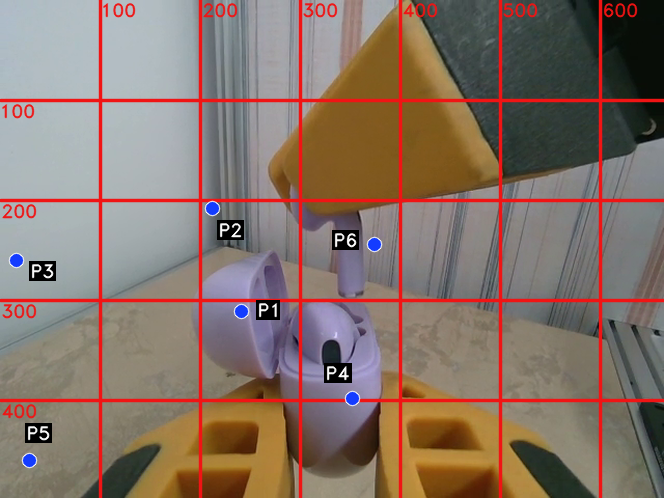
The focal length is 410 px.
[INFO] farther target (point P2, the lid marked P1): Point P2.
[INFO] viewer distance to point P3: 58 cm.
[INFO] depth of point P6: 80 cm.
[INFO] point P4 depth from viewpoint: 7 cm.
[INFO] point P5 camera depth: 37 cm.
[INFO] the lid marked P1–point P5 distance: 43 cm.
